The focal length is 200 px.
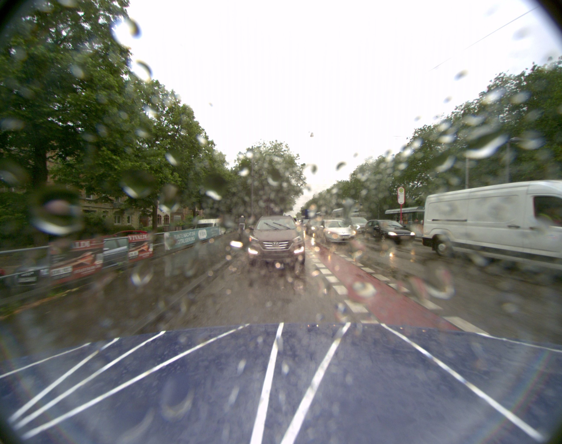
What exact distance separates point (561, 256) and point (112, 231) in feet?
104

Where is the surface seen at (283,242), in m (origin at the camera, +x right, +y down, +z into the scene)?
(0.03, 0.55, 5.80)

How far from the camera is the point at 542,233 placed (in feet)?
15.0

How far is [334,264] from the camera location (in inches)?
273

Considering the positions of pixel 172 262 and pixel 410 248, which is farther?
pixel 410 248

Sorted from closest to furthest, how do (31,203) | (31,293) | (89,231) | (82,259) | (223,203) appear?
1. (82,259)
2. (31,293)
3. (31,203)
4. (89,231)
5. (223,203)

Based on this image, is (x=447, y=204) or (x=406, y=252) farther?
(x=406, y=252)

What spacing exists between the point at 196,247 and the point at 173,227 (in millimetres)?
35512

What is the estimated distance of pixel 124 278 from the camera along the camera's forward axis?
535 cm

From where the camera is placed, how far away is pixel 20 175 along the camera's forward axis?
1038 cm

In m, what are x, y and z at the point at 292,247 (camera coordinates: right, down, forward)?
(0.32, 0.70, 5.87)

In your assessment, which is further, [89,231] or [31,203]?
[89,231]

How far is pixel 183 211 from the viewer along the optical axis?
181ft

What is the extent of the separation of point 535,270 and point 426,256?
328cm

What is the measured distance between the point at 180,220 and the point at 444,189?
54677 millimetres

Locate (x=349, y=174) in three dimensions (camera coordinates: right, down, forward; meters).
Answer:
(26.88, -19.56, 78.48)

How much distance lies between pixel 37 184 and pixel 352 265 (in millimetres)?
16587

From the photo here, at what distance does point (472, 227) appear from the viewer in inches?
245

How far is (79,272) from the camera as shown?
174 inches

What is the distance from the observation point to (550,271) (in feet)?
14.6

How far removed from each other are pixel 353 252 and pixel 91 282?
9.25m

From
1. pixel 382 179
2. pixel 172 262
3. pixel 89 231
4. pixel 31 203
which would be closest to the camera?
pixel 172 262

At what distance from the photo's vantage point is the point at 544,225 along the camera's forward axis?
15.4 feet
